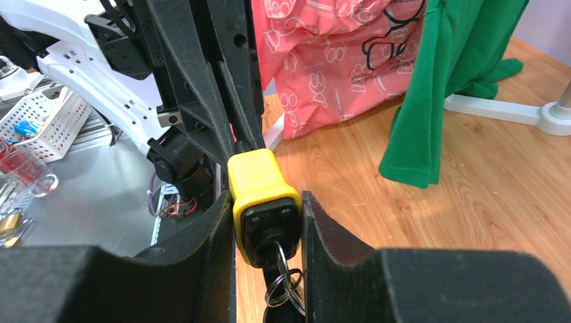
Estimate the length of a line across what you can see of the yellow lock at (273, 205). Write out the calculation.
Real span ≈ 2.8 cm
Opposite edges: (233, 211), (302, 202)
Span in pixels = √((302 - 233)² + (211 - 202)²) = 70 px
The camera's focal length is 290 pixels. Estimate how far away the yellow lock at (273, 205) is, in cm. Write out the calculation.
Distance = focal length · real span / span in pixels = 290 · 2.8 / 70 = 11.6 cm
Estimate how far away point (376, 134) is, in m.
0.567
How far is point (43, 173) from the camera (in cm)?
68.7
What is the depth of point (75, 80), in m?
0.411
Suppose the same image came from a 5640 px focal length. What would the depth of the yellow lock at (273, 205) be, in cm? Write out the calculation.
Distance = focal length · real span / span in pixels = 5640 · 2.8 / 70 = 225.6 cm
